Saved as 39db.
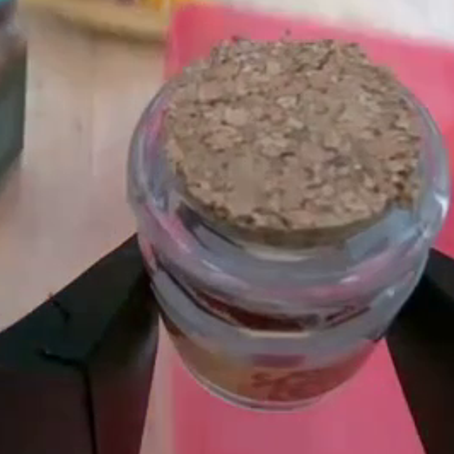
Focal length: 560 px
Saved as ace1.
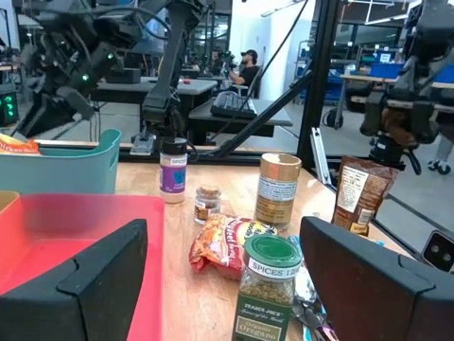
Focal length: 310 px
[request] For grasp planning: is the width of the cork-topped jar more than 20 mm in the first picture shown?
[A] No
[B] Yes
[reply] [B]
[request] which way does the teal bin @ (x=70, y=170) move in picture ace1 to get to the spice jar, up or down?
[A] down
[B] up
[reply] [A]
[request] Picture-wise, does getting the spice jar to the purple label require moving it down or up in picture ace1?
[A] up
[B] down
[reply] [A]
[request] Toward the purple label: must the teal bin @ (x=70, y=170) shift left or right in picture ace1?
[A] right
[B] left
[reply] [A]
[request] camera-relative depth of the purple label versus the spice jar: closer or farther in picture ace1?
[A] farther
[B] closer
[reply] [A]
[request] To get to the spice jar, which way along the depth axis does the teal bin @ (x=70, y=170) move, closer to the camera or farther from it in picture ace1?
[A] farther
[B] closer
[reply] [B]
